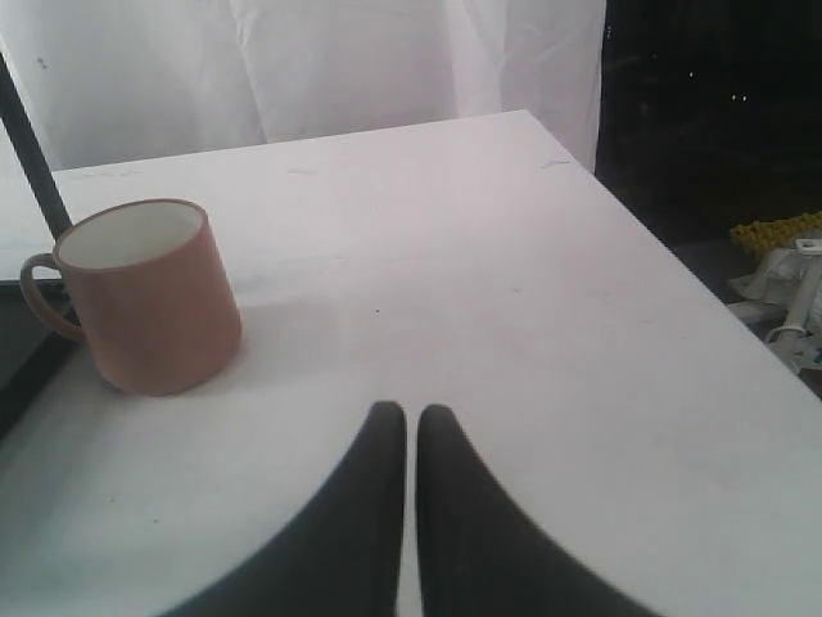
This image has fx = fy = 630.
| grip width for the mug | 11.6 cm |
